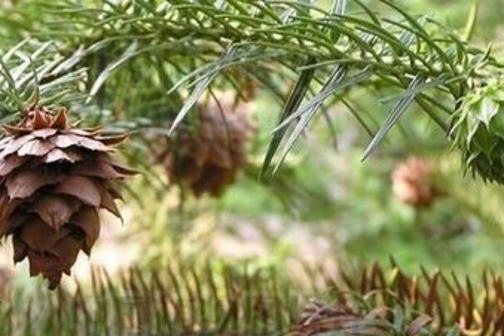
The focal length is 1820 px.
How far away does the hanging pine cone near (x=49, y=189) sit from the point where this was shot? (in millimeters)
406 millimeters
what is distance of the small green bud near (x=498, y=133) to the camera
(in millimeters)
412 millimeters
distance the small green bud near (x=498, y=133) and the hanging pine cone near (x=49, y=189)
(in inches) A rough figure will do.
4 inches
